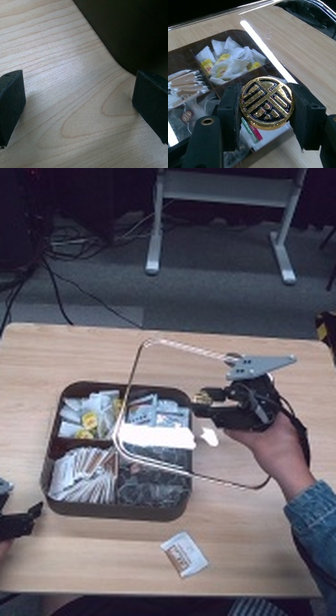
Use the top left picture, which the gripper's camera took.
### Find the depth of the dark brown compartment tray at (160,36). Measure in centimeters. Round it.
About 8 cm.

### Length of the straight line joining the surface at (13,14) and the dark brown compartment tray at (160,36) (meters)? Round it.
Just about 0.12 m.

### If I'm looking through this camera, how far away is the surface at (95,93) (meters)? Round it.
Roughly 0.11 m from the viewpoint.

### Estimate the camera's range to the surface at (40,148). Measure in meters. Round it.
It's 0.09 m away.

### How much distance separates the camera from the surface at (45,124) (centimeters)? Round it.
It's 9 cm away.

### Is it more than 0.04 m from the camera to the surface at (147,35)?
Yes.

